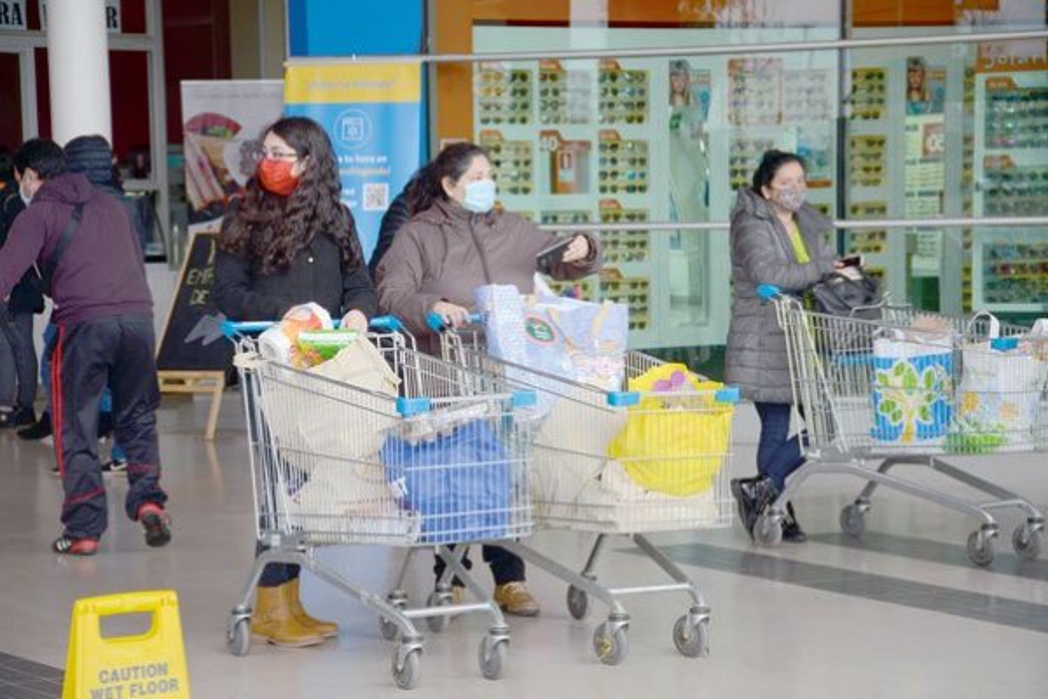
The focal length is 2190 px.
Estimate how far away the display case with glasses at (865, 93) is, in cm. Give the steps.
Endpoints: (867, 66), (867, 120)
Real size ≈ 31.8 cm
Size in pixels = 120 − 66 = 54 px
Depth = focal length × real size ÷ size in pixels = 2190 × 31.8 ÷ 54 = 1289.7 cm
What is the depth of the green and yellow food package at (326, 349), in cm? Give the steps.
Endpoints: (295, 343), (356, 339)
Real size ≈ 19.4 cm
Size in pixels = √((356 − 295)² + (343 − 339)²) = 61 px
Depth = focal length × real size ÷ size in pixels = 2190 × 19.4 ÷ 61 = 696.5 cm
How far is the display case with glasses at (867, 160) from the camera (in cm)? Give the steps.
Endpoints: (866, 134), (866, 186)
Real size ≈ 31.2 cm
Size in pixels = 186 − 134 = 52 px
Depth = focal length × real size ÷ size in pixels = 2190 × 31.2 ÷ 52 = 1314.0 cm
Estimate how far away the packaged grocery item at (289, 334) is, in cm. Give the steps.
Endpoints: (266, 330), (332, 329)
Real size ≈ 20.8 cm
Size in pixels = √((332 − 266)² + (330 − 329)²) = 66 px
Depth = focal length × real size ÷ size in pixels = 2190 × 20.8 ÷ 66 = 690.2 cm
